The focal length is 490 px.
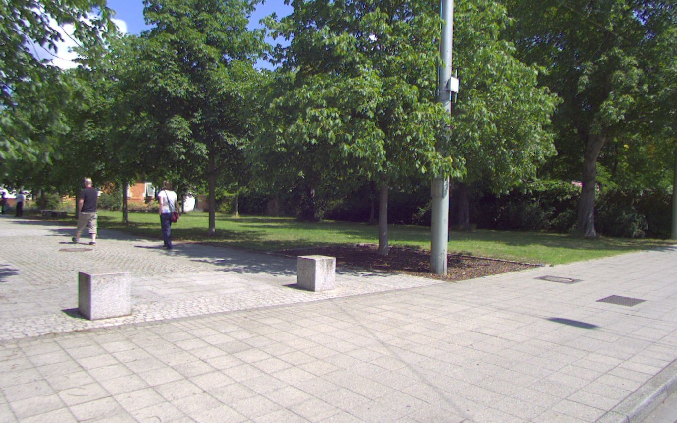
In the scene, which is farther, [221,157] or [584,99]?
[584,99]

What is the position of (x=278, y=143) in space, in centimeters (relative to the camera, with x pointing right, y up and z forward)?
(-134, 145, 1077)

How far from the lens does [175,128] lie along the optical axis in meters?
14.7

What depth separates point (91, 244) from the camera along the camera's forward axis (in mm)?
12799

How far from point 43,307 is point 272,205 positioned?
3965 cm

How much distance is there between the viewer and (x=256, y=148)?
35.8ft

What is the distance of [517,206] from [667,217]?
6.48 metres

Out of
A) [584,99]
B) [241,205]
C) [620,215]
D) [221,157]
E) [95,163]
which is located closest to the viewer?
[221,157]

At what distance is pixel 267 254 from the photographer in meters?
12.7

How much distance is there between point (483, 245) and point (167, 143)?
34.1ft

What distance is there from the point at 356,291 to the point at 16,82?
5600 millimetres

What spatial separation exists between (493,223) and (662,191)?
27.9ft

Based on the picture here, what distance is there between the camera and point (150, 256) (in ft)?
36.3

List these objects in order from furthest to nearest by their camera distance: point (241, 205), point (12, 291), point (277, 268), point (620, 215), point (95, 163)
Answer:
point (241, 205) → point (620, 215) → point (95, 163) → point (277, 268) → point (12, 291)

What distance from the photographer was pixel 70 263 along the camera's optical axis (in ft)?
30.8

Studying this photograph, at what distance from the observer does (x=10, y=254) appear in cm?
1065

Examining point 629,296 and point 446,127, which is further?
point 446,127

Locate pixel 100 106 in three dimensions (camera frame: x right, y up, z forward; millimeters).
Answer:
(-10854, 4590, 21562)

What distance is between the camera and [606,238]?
2045 centimetres

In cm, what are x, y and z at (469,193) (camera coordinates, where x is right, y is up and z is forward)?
(655, 89, 2518)

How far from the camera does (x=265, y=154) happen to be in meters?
11.9

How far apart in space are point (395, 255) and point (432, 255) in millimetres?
1819

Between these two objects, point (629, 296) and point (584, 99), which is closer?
point (629, 296)
